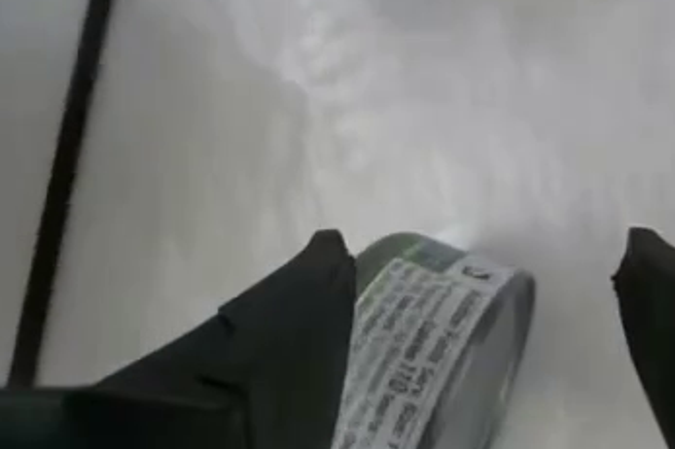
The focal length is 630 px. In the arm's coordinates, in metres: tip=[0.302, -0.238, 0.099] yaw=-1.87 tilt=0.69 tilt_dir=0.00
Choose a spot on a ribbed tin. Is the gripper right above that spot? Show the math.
Ribbed tin: at (425, 364)
Going straight down, the gripper lands at: (527, 303)
Offset right in the picture ≈ -0.018 m
Offset up in the picture ≈ -0.017 m
Picture right, in the arm's axes = (cos(yaw), sin(yaw)) = (cos(-1.87), sin(-1.87)) = (-0.295, -0.956)
Picture up, in the arm's axes = (-sin(yaw), cos(yaw)) = (0.956, -0.295)
Move = offset right × picture right + offset up × picture up = -0.018 × (-0.295, -0.956) + (-0.017) × (0.956, -0.295) = (-0.011, 0.022) m
New position = tip + move = (0.302, -0.238) + (-0.011, 0.022) = (0.291, -0.216) m
Distance to move = √((-0.011)² + 0.022²) = 0.025 m
Lined up (within 0.02 m)? 0.025 ≥ 0.02, so no
